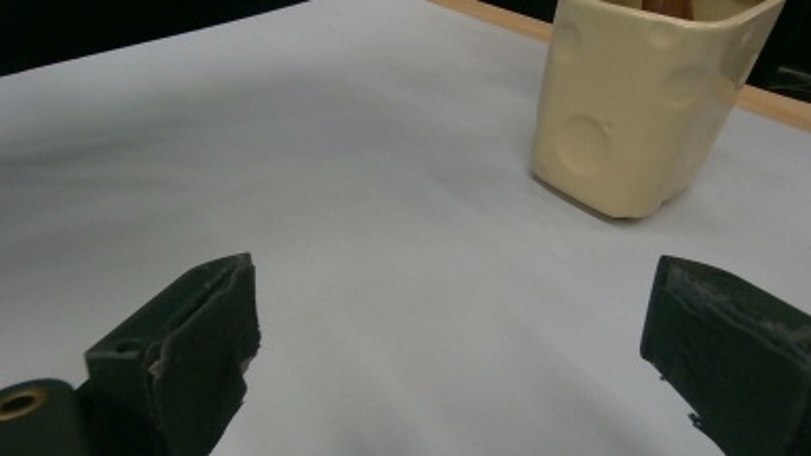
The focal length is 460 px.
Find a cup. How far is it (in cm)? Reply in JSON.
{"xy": [640, 96], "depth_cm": 20.8}
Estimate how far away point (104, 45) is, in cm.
51.3
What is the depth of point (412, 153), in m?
0.320
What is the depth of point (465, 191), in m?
0.287
